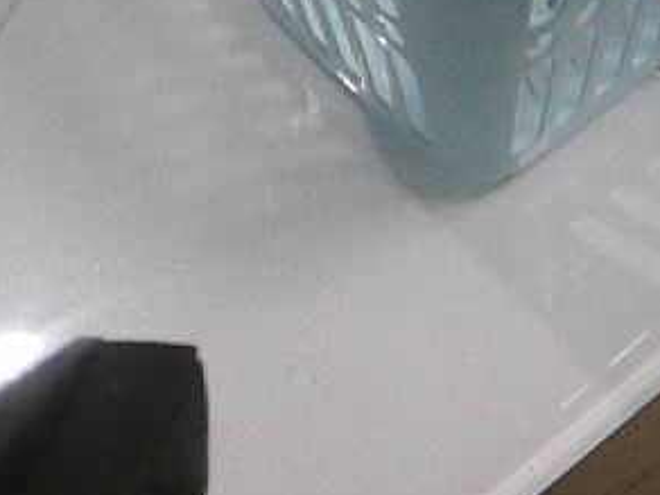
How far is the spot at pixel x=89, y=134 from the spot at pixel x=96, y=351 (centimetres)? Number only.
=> 33.9
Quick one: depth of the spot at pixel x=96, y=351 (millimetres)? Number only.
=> 115
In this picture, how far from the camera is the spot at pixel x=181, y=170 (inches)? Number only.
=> 16.9
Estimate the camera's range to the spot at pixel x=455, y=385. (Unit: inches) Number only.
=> 14.7
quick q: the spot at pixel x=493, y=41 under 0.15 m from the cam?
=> No.
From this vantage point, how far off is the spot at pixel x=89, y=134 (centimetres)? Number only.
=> 44.2
